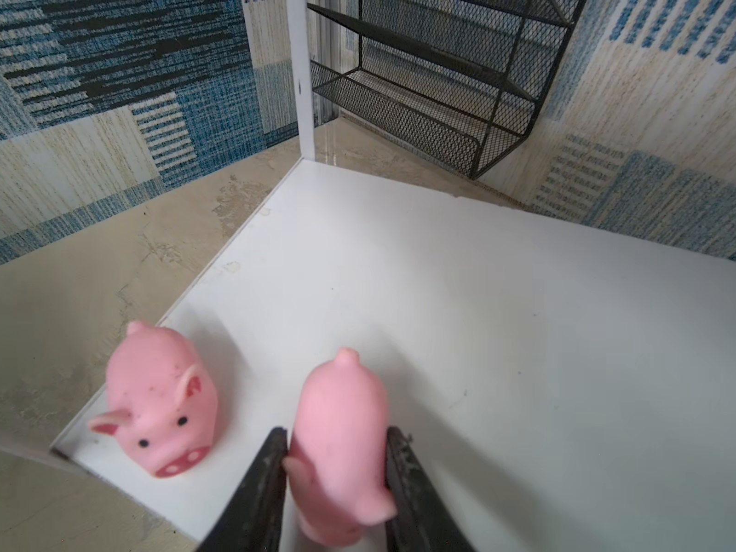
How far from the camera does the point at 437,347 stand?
13.8 centimetres

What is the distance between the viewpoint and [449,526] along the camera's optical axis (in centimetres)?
6.3

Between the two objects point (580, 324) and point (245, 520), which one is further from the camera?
point (580, 324)

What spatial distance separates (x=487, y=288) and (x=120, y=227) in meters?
0.47

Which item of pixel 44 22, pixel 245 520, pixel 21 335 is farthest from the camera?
pixel 44 22

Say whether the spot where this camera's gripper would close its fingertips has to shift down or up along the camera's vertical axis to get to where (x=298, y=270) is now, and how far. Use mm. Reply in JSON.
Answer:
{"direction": "up", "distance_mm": 52}

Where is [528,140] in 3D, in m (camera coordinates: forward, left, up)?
(0.453, -0.218, 0.176)

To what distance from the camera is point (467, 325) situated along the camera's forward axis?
0.15 metres

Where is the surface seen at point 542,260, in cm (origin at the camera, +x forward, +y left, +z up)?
(17.5, -9.0, 0.8)

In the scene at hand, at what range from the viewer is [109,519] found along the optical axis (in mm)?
214

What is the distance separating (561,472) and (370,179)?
17.2 centimetres

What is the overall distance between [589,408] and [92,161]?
0.60 meters

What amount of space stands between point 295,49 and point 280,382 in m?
0.17

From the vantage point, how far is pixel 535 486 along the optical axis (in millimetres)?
109

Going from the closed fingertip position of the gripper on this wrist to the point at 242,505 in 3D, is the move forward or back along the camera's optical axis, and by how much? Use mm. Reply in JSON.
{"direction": "back", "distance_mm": 31}

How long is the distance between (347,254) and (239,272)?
2.25 inches

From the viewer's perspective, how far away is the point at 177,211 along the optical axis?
426 mm

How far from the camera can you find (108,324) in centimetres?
30.9

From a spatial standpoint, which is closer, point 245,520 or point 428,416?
point 245,520

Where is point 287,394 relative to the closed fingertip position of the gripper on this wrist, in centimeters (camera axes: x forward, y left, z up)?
(2.6, 2.1, 0.6)

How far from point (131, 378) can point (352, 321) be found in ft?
0.28

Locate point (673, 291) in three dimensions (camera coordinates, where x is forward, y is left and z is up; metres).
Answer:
(0.167, -0.146, -0.007)

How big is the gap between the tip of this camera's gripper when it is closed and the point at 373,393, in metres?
0.02

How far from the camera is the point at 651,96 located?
1.166ft

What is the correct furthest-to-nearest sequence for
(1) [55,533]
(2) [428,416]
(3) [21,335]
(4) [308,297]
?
(3) [21,335] > (1) [55,533] > (4) [308,297] > (2) [428,416]

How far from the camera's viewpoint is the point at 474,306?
0.15 m

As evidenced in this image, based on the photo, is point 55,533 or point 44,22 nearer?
point 55,533
